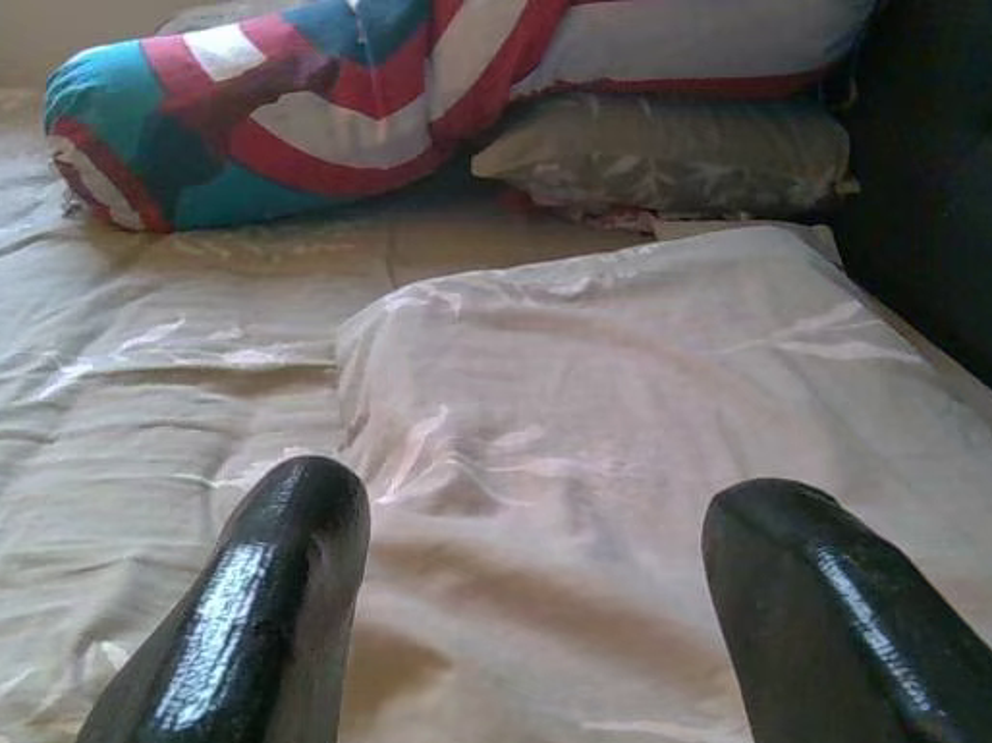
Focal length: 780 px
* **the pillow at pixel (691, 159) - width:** 11.4 centimeters
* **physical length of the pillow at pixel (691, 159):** 40.1 centimeters
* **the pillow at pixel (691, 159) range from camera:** 82.0 centimeters
